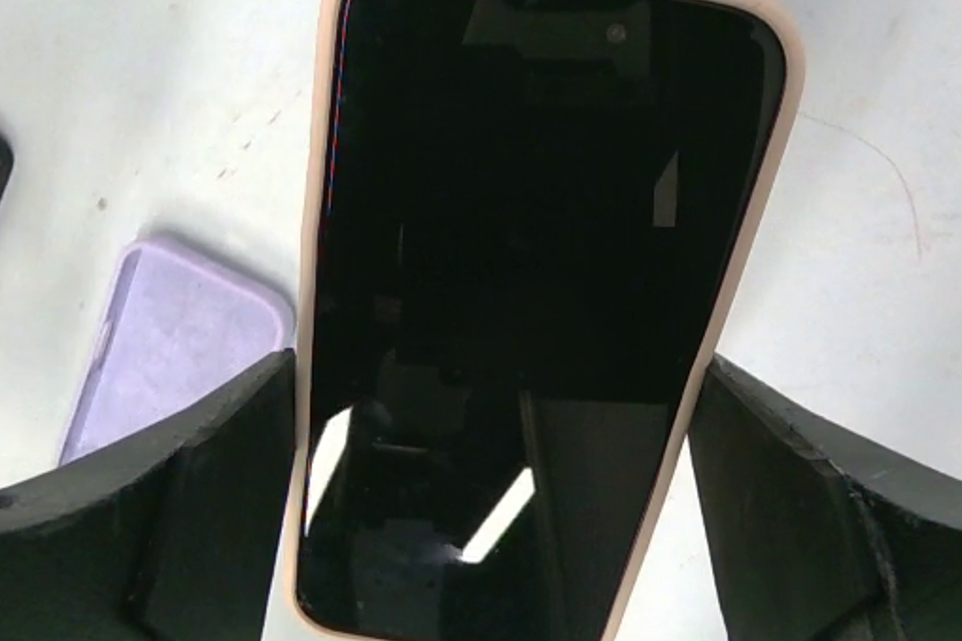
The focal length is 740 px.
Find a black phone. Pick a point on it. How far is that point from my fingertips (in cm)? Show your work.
Where the fingertips would meet: pixel (495, 364), depth ≈ 14.9 cm
Black phone: pixel (550, 135), depth ≈ 12.0 cm
Forward = object depth - fingertip depth = 12.0 - 14.9 = -2.9 cm
Right of the fingertips ≈ 0.9 cm
Down from the fingertips ≈ -4.0 cm
Distance = √(forward² + right² + down²) = √((-2.9)² + 0.9² + (-4.0)²) = 5.0 cm
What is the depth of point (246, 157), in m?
0.29
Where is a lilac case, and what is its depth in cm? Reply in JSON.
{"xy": [188, 322], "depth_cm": 30.7}
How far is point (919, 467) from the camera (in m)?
0.09
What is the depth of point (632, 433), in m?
0.14
